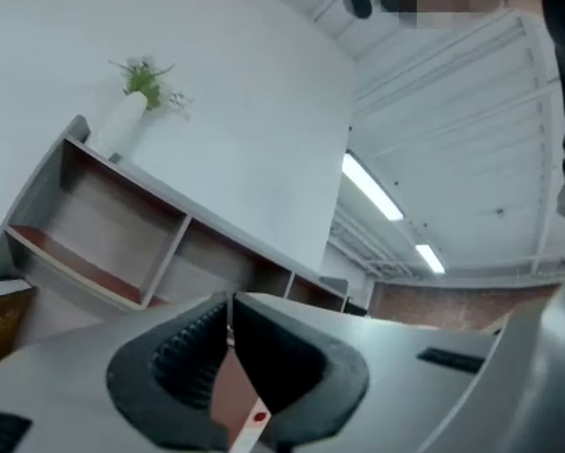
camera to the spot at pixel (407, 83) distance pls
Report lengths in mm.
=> 1373 mm
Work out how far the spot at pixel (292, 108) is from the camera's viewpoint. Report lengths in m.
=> 0.787 m
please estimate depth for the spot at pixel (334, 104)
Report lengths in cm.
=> 98.9 cm
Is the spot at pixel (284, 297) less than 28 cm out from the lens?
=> no
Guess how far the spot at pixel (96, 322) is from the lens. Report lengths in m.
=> 0.349 m
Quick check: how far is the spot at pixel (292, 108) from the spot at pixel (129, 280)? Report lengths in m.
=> 0.837 m
